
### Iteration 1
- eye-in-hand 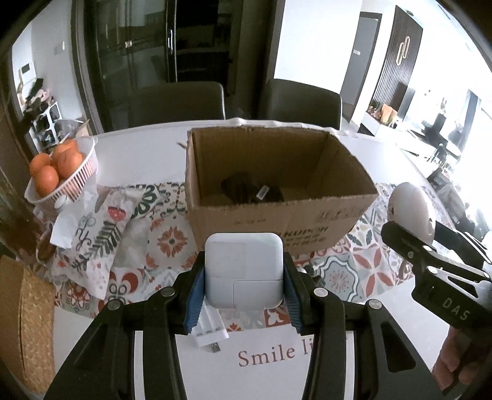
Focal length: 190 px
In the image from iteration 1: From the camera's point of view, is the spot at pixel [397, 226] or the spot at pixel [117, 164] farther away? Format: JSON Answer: {"answer": "spot at pixel [117, 164]"}
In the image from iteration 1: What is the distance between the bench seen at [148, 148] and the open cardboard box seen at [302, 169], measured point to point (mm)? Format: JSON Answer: {"answer_mm": 408}

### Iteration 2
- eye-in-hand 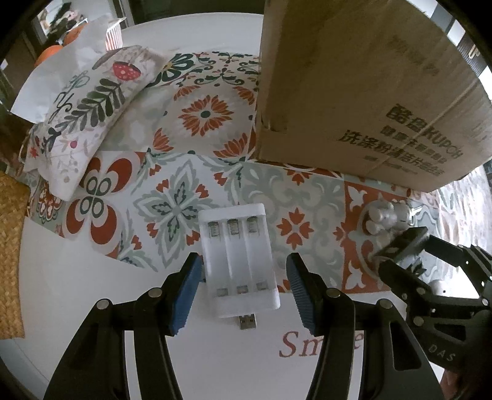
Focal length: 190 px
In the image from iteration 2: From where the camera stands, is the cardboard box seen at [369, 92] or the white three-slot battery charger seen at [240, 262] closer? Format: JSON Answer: {"answer": "cardboard box"}

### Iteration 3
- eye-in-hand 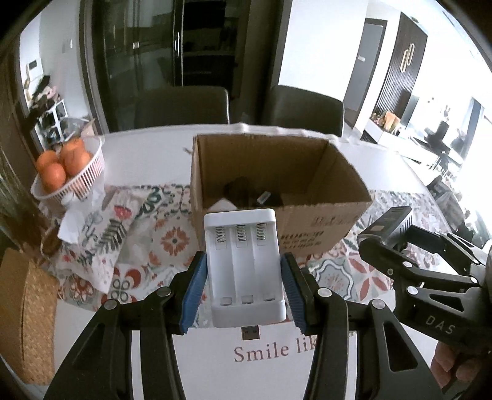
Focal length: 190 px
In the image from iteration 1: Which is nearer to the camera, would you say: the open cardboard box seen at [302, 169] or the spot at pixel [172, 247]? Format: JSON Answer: {"answer": "spot at pixel [172, 247]"}

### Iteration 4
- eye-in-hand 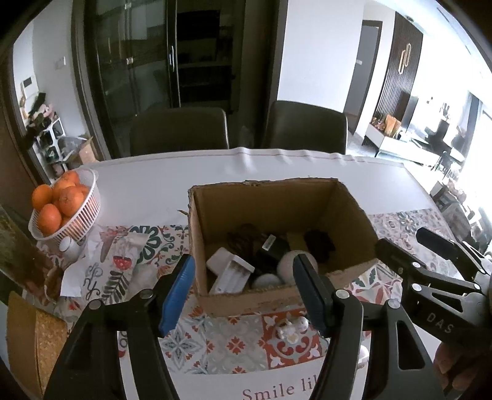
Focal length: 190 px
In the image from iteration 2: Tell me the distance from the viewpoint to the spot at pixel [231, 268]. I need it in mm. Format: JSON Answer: {"answer_mm": 125}

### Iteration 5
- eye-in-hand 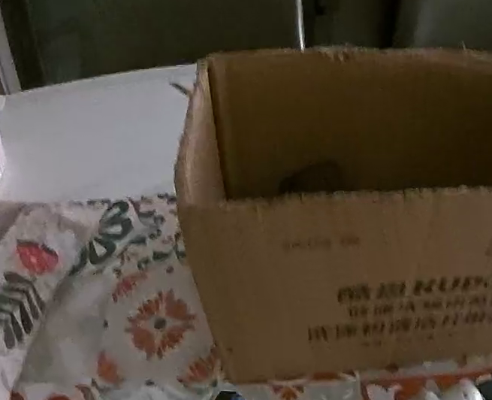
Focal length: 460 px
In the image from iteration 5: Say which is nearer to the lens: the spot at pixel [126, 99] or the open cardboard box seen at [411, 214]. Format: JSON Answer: {"answer": "open cardboard box seen at [411, 214]"}
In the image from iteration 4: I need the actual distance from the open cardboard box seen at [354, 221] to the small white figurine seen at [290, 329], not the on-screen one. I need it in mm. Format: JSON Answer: {"answer_mm": 191}
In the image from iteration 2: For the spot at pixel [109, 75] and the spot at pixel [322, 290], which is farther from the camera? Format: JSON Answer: {"answer": "spot at pixel [109, 75]"}
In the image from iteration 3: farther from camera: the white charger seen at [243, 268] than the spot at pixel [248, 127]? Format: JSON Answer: {"answer": false}
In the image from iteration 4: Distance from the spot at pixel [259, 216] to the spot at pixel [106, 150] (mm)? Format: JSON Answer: {"answer_mm": 1764}
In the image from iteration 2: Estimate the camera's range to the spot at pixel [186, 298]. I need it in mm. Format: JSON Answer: {"answer_mm": 78}
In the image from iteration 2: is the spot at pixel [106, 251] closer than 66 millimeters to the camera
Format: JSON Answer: {"answer": false}
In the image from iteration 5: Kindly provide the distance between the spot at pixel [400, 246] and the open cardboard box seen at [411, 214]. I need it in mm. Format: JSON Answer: {"answer_mm": 20}
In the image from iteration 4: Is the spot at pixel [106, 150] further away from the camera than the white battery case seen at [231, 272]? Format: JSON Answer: {"answer": true}
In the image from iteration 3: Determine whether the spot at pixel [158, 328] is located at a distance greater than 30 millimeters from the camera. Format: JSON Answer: {"answer": true}
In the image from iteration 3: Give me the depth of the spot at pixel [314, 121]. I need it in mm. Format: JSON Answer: {"answer_mm": 753}
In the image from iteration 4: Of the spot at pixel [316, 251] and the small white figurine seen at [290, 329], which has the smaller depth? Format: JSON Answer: {"answer": "small white figurine seen at [290, 329]"}
